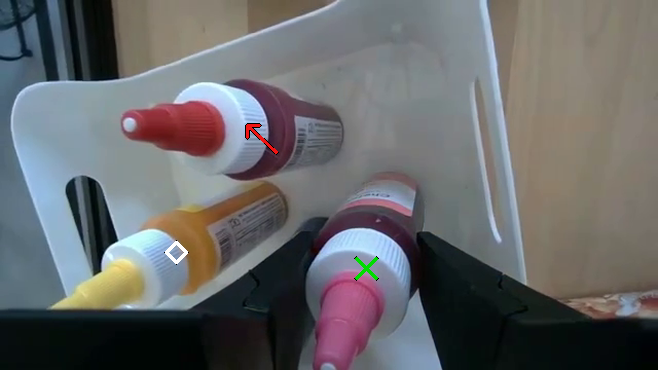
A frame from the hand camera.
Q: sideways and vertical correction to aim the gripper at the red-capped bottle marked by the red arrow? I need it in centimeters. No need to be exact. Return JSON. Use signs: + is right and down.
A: {"right_cm": -3, "down_cm": -4}
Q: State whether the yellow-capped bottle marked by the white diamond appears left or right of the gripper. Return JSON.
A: {"result": "left"}
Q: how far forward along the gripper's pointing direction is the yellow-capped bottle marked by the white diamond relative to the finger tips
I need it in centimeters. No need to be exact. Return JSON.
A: {"result_cm": 1}
